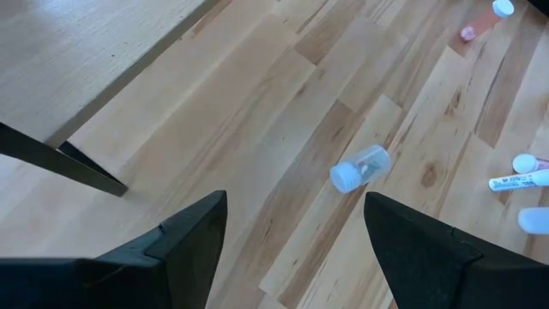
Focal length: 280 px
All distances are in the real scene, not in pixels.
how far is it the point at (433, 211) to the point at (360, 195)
9.9 centimeters.
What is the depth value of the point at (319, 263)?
29.5 centimeters.
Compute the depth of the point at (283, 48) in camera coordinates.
34.9 centimeters.
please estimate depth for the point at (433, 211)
34.0 centimeters.
